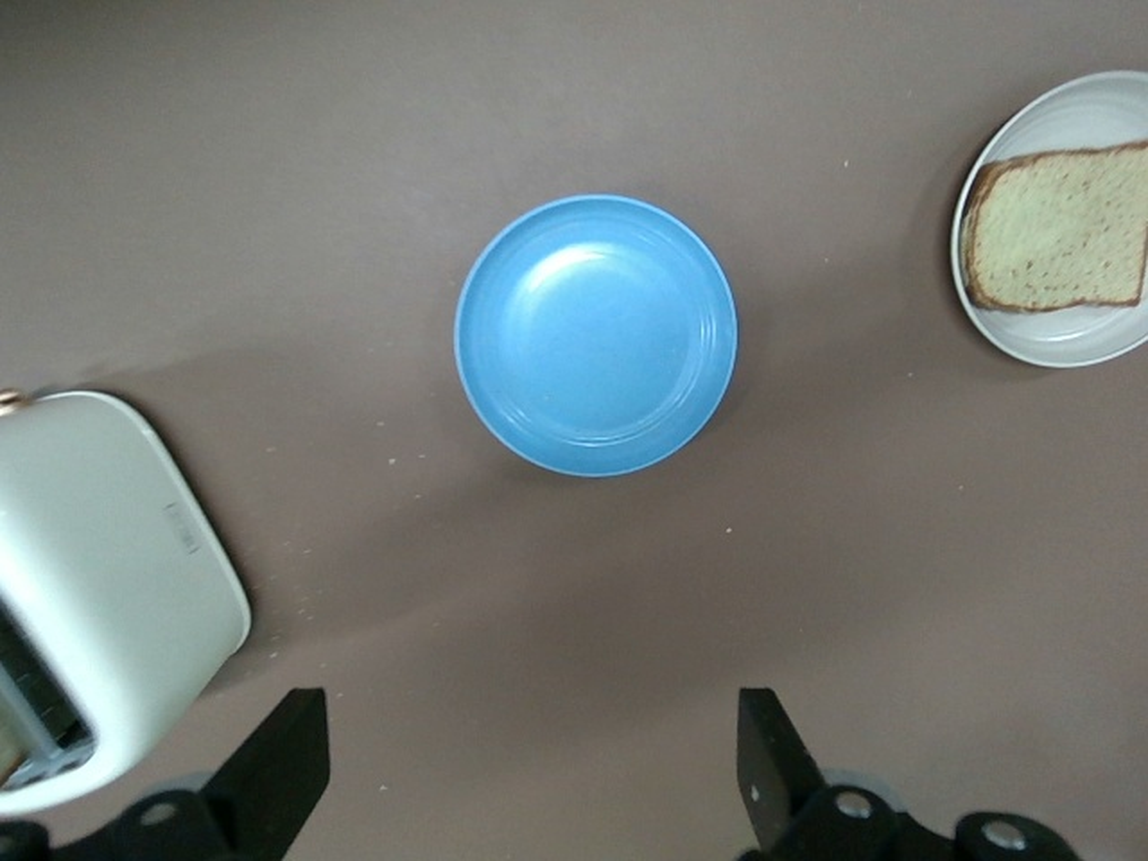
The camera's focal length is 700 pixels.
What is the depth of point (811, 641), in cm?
59.1
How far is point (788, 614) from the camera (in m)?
0.583
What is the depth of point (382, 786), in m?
0.612
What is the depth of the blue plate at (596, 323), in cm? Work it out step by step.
Physical size ≈ 19.9 cm
Opposite edges: (596, 196), (596, 476)
Apparent size = 476 − 196 = 280 px
Depth = focal length × physical size ÷ apparent size = 700 × 19.9 ÷ 280 = 49.7 cm
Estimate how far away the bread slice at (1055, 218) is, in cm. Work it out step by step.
Physical size ≈ 10.7 cm
Opposite edges: (1052, 153), (1061, 307)
Apparent size = √((1061 − 1052)² + (307 − 153)²) = 154 px
Depth = focal length × physical size ÷ apparent size = 700 × 10.7 ÷ 154 = 48.6 cm
